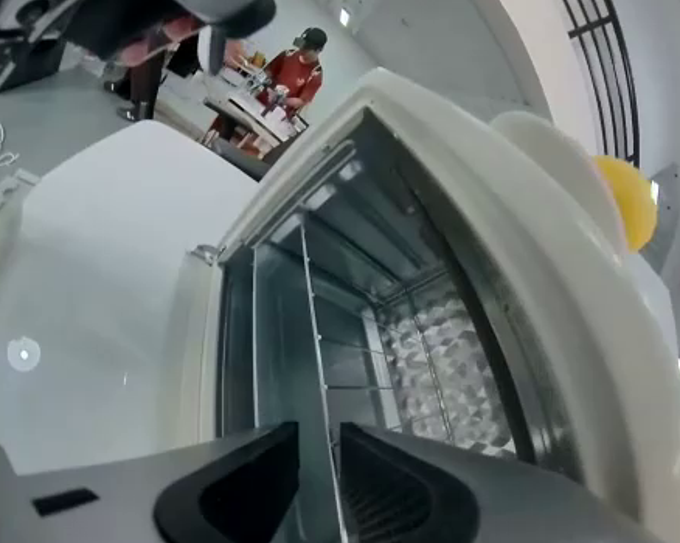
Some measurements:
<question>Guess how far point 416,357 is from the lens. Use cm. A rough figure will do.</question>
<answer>About 30 centimeters.</answer>
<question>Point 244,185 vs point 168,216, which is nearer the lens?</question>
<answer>Point 168,216.</answer>
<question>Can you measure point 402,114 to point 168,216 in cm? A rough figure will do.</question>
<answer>About 28 centimeters.</answer>
